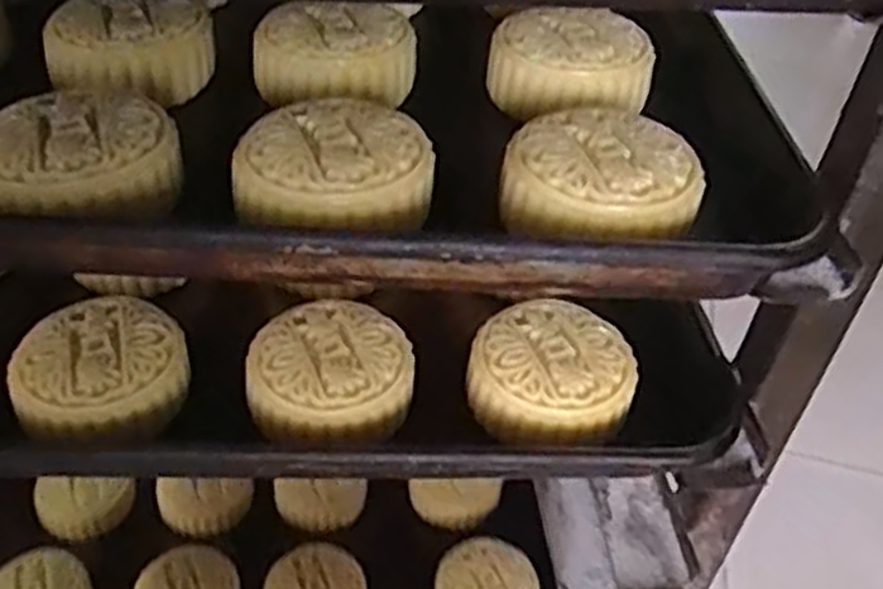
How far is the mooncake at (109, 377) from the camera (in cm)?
35.6
